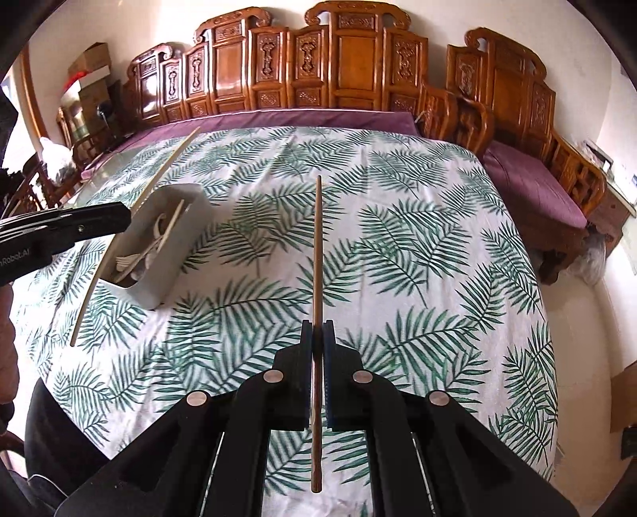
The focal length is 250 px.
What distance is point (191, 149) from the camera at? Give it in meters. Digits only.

0.574

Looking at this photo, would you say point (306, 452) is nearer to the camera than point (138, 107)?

Yes

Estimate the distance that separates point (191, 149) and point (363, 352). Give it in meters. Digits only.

0.677

